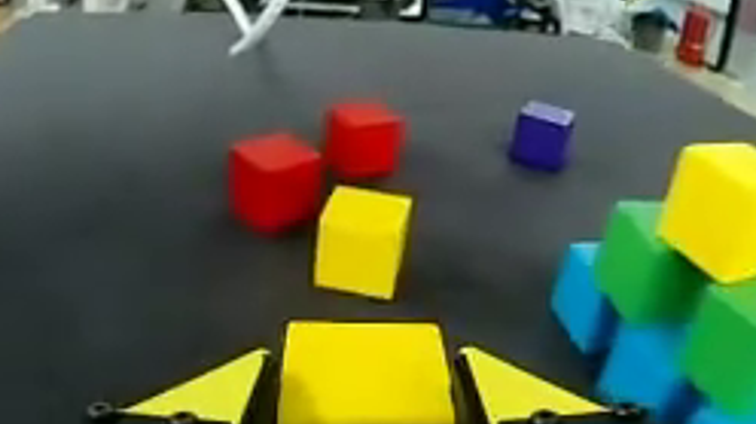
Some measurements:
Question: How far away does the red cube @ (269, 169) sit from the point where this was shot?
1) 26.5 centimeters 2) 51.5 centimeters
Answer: 1)

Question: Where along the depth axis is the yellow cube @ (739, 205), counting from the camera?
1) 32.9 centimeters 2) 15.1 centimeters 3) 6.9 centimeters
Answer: 2)

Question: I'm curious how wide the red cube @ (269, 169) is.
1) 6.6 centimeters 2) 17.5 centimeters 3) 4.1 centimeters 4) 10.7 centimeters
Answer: 3)

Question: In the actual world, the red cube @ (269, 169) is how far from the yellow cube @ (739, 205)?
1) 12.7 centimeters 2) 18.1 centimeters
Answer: 2)

